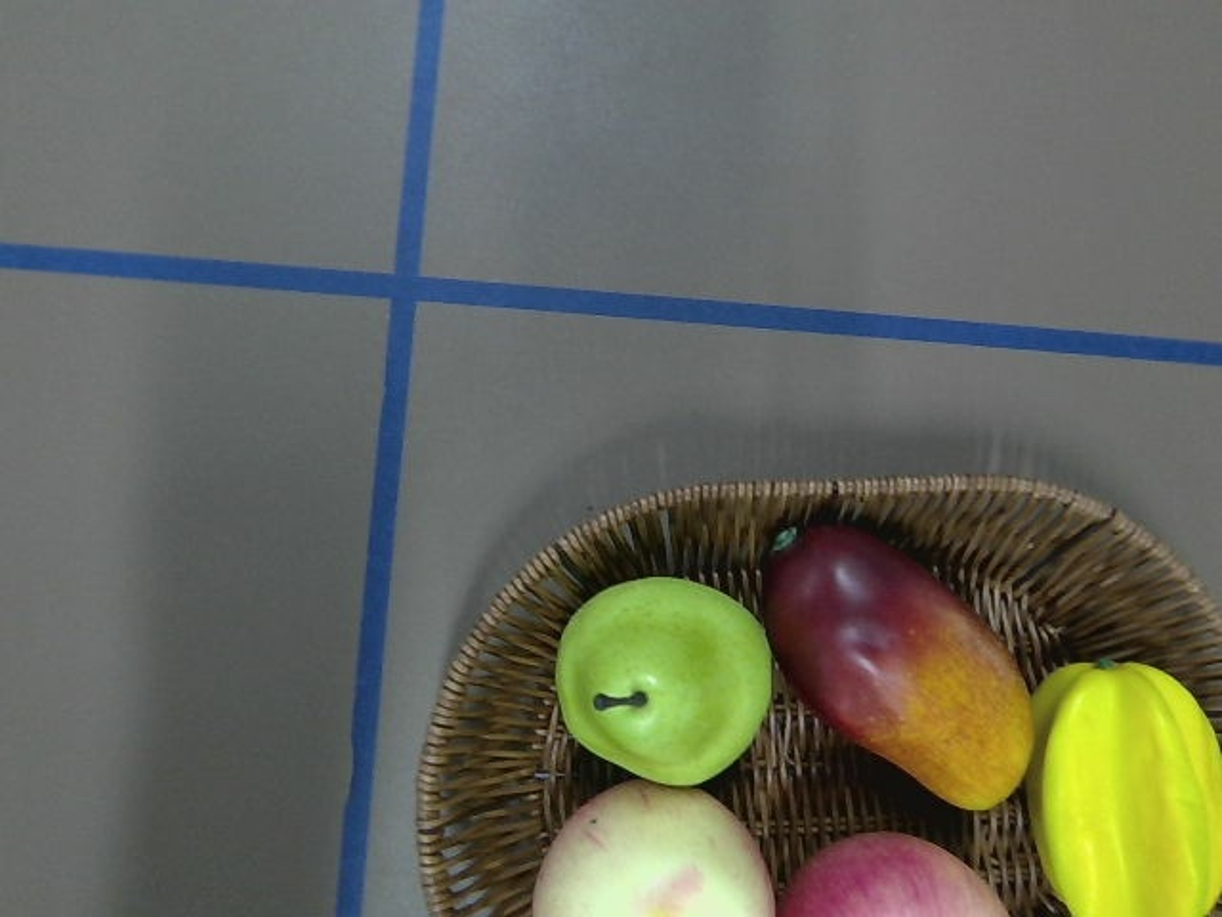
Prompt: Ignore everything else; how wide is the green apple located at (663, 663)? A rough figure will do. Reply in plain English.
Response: Best guess: 7 centimetres.

